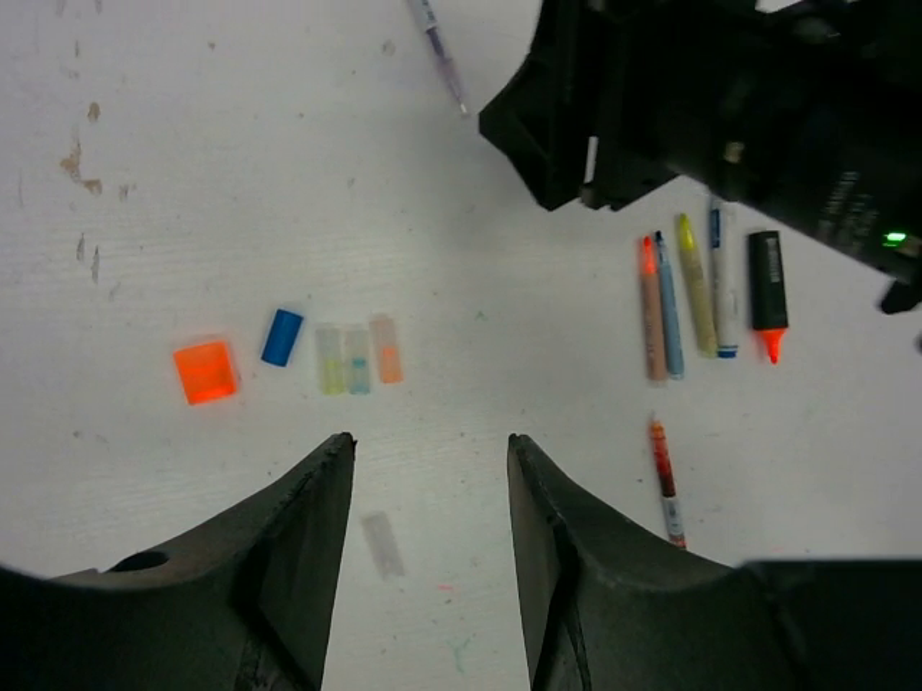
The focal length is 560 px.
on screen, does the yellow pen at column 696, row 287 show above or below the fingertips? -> above
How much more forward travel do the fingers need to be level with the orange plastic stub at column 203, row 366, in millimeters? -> 118 millimeters
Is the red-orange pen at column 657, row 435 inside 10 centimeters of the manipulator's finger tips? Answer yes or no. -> no
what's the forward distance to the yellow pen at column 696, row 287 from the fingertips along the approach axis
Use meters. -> 0.219 meters
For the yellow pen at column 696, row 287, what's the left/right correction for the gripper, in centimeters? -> right: 17.2 centimeters
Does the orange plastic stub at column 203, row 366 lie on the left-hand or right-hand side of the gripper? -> left
